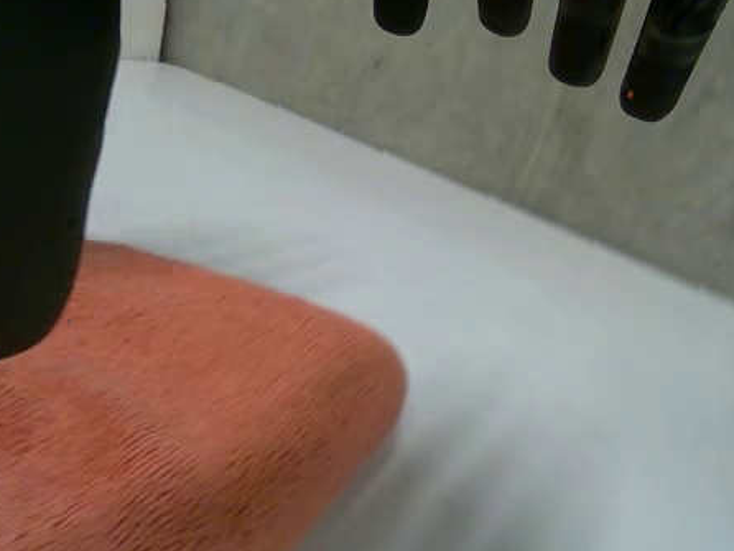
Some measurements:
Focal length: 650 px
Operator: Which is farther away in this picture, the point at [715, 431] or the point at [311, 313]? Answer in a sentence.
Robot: Given the point at [715, 431] and the point at [311, 313], the farther one from the lens is the point at [715, 431].
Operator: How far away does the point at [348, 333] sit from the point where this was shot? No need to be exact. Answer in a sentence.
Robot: Measured from the camera, the point at [348, 333] is 28 centimeters away.
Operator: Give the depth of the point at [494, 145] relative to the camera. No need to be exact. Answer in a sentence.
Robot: In camera coordinates, the point at [494, 145] has a depth of 70 centimeters.
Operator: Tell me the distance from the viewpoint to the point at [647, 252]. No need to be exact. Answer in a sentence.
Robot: In camera coordinates, the point at [647, 252] has a depth of 64 centimeters.
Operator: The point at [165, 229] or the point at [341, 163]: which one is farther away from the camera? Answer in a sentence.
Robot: Comparing the point at [165, 229] with the point at [341, 163], the object at greater depth is the point at [341, 163].
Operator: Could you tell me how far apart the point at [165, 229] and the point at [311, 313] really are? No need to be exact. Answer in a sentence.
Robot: As the crow flies, the point at [165, 229] to the point at [311, 313] is 18 centimeters.
